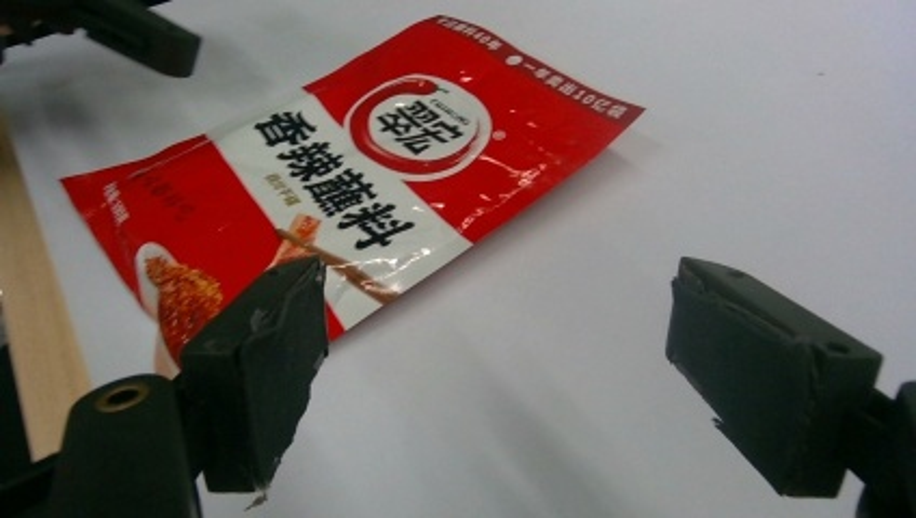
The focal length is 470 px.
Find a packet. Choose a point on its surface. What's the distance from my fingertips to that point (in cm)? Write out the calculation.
Where the fingertips would meet: at (494, 285), depth: about 11.2 cm
Packet: at (368, 178), depth: about 21.7 cm
Forward = object depth - fingertip depth = 21.7 - 11.2 = 10.5 cm
Right of the fingertips: about -5.0 cm
Down from the fingertips: about -4.4 cm
Distance = sqrt(forward^2 + right^2 + down^2) = sqrt(10.5^2 + (-5.0)^2 + (-4.4)^2) = 12.4 cm
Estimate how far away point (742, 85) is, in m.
0.260
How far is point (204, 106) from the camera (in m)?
0.266
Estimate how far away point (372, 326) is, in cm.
18.2
